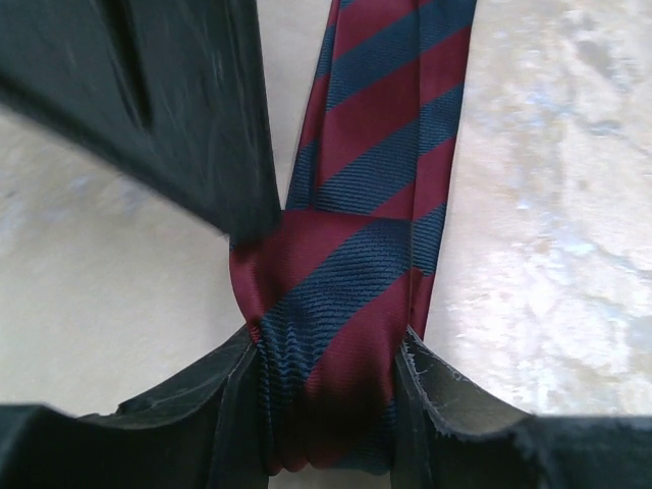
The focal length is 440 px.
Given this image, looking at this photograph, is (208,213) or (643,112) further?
(643,112)

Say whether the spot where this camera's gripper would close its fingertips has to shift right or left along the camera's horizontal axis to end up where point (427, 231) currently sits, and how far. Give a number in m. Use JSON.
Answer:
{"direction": "right", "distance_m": 0.034}

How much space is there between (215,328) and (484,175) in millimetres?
118

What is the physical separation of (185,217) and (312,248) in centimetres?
7.3

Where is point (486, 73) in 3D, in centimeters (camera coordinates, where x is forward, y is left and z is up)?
(18.5, -6.9, 7.4)

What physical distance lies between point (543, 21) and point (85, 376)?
235 mm

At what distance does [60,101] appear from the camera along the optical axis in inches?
3.25

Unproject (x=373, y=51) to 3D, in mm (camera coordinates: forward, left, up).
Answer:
(173, -19, 76)

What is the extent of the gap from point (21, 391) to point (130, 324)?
0.133ft

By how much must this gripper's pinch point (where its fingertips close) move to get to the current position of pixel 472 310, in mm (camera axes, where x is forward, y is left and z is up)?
(9, -51, 1)

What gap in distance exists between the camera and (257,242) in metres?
0.120

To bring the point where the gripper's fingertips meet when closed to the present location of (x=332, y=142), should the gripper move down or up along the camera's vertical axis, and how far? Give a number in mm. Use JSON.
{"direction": "up", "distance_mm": 62}

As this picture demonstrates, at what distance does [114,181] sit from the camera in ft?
0.574

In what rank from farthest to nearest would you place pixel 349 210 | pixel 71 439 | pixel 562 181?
pixel 562 181 > pixel 349 210 > pixel 71 439

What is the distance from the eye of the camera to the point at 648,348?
0.498 feet

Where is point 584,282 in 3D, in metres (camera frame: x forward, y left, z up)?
(0.159, -0.097, -0.014)

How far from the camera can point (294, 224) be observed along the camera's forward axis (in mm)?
122

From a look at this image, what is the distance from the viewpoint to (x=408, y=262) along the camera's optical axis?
0.116 m

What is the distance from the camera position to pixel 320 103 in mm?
168

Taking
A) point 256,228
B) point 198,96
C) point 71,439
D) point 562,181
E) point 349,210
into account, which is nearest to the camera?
point 71,439

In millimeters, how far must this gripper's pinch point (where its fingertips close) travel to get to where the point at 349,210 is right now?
37

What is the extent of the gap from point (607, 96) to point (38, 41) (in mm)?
201

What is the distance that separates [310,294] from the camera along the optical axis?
112 millimetres

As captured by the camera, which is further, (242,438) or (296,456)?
(296,456)

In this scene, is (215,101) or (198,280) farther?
(198,280)

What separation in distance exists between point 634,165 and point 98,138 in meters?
0.191

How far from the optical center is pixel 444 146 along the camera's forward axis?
0.545 ft
